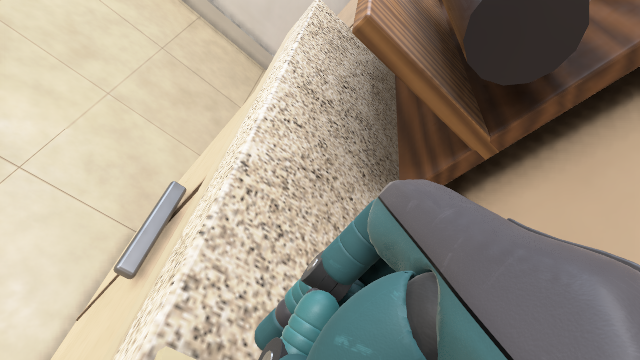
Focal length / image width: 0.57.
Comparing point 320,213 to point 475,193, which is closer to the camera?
point 320,213

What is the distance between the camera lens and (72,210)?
3.576 feet

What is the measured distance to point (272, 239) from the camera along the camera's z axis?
0.288 m

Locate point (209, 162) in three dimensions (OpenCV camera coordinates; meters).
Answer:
(-0.196, -0.031, 0.658)

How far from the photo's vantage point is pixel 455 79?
379 millimetres

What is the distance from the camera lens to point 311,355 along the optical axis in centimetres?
9.0

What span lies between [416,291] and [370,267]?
2.95 inches

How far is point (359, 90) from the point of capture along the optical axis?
1.875 ft

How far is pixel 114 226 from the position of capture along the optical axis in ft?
3.762

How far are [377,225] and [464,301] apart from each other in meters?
0.049

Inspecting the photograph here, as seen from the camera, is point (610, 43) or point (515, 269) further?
point (610, 43)

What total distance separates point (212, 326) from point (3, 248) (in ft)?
3.372

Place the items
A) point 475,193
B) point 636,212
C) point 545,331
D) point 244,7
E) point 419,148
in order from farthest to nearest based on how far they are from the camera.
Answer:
1. point 244,7
2. point 419,148
3. point 475,193
4. point 636,212
5. point 545,331

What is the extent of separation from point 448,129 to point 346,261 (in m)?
0.309

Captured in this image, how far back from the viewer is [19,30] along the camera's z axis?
1.287m

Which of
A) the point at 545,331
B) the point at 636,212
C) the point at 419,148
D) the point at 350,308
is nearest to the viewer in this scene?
the point at 545,331

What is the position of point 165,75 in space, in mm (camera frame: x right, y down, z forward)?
(-688, -466, 1649)

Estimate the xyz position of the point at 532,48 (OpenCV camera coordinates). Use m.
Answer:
(0.158, -0.098, 0.276)

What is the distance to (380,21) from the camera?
0.976 ft

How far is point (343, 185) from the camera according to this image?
397mm

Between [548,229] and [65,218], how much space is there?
1.198 metres

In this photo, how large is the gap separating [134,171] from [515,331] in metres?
1.411

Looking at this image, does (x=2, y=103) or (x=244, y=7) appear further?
(x=244, y=7)
